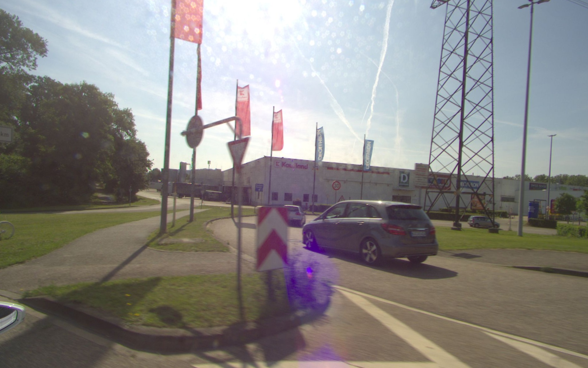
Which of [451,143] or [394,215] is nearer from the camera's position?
[394,215]

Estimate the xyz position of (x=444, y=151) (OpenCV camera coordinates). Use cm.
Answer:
(1603, -330, 3241)

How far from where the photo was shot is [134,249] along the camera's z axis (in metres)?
8.37

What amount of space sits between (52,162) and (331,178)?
46.9 m

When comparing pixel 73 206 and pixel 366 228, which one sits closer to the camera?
pixel 366 228

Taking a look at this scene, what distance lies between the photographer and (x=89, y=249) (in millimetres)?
8555

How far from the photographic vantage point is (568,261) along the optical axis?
27.3 ft

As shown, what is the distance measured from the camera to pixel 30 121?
68.9 meters

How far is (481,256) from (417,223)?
4.52 metres

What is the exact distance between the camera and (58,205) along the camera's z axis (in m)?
35.7

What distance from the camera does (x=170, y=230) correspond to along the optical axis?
13206mm

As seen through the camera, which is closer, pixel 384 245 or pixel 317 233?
pixel 384 245

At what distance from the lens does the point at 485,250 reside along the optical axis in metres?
10.4

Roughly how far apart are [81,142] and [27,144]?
48.4 m

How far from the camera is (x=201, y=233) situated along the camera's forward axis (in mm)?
11613

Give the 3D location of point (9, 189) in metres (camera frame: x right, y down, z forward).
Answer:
(-29.49, 0.54, 31.64)

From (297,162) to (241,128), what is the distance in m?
35.7

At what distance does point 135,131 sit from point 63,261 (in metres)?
51.3

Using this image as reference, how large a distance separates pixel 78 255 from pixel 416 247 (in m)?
8.34

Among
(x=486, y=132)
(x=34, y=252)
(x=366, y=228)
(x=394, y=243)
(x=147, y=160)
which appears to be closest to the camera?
(x=394, y=243)

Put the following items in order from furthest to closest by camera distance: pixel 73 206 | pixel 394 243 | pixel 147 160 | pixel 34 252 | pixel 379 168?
pixel 379 168, pixel 147 160, pixel 73 206, pixel 34 252, pixel 394 243

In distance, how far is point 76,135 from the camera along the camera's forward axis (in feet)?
135

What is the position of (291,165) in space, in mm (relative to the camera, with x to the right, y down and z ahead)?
(-381, -3615, 62265)
